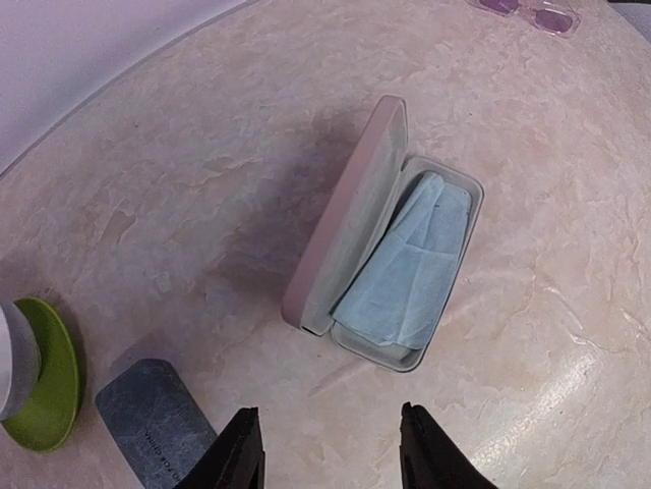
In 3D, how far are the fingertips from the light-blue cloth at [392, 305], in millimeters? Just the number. 164
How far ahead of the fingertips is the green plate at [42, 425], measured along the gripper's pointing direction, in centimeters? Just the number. 7.6
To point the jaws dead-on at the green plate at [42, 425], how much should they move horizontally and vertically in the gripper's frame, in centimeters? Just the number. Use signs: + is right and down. [-27.1, 17.0]
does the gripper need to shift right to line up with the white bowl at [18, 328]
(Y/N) N
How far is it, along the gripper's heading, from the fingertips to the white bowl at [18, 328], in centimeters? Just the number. 10.2
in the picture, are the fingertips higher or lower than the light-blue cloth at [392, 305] lower
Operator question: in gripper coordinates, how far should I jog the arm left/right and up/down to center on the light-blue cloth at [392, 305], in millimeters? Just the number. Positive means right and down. [46, 62]
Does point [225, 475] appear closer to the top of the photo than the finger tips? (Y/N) N
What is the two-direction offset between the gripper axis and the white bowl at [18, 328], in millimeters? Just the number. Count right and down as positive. [-256, 70]
